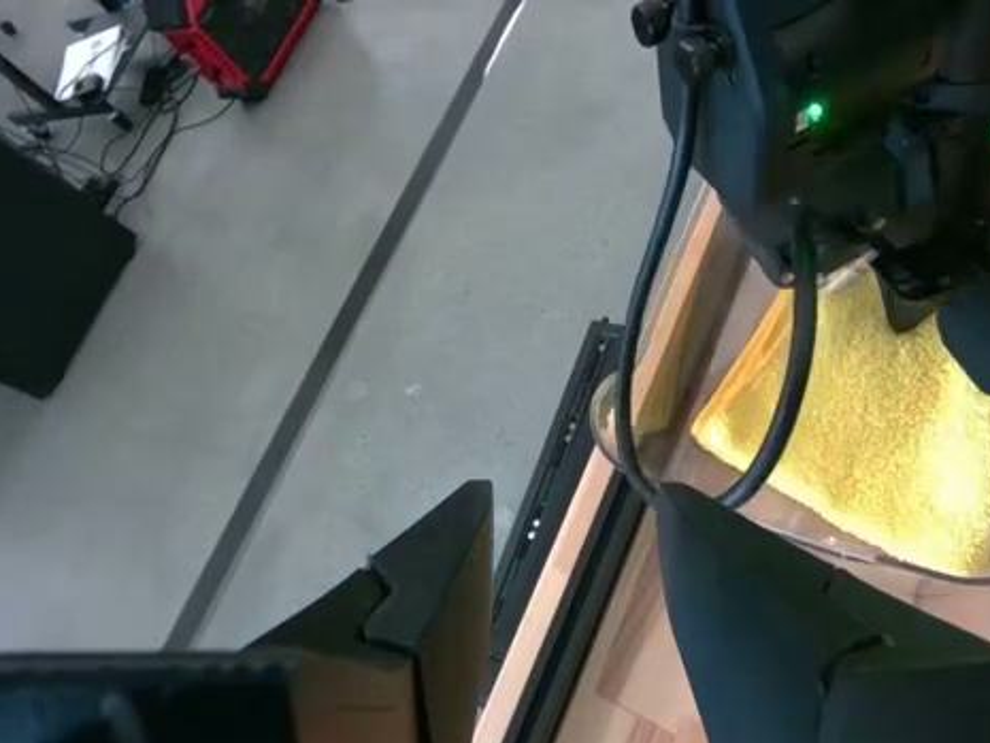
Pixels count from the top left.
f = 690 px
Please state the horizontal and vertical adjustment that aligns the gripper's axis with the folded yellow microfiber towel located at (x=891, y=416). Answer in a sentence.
Move the gripper 17.0 centimeters right and 6.9 centimeters down.

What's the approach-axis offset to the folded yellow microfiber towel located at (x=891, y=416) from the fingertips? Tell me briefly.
20.9 centimeters ahead.

